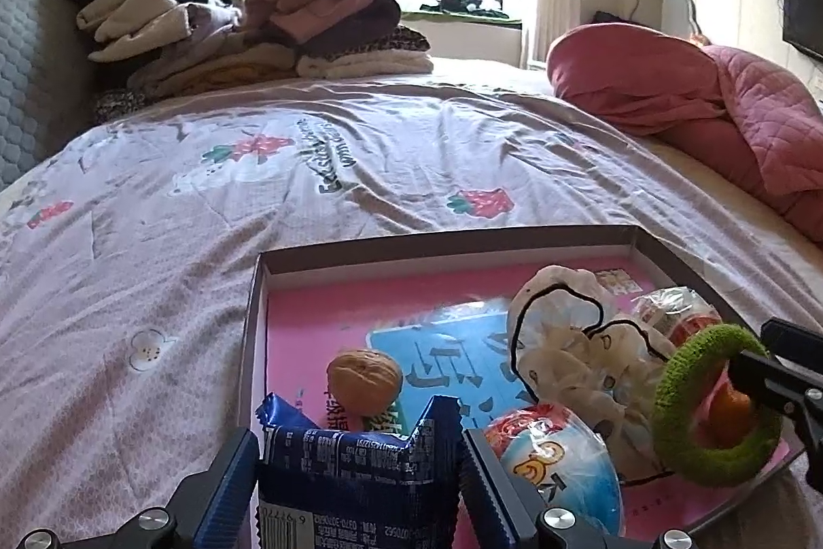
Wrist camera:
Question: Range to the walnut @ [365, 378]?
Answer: ~0.185m

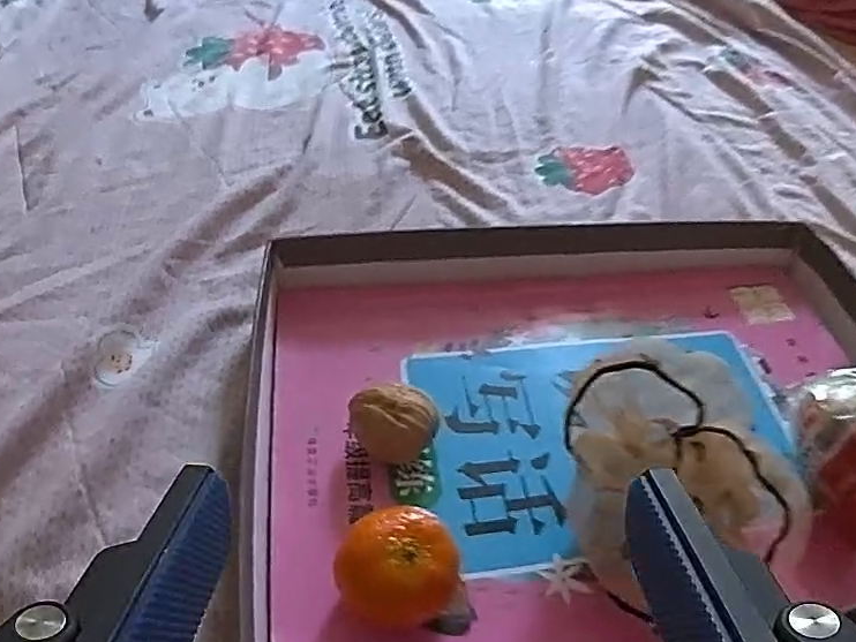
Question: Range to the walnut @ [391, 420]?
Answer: ~0.264m

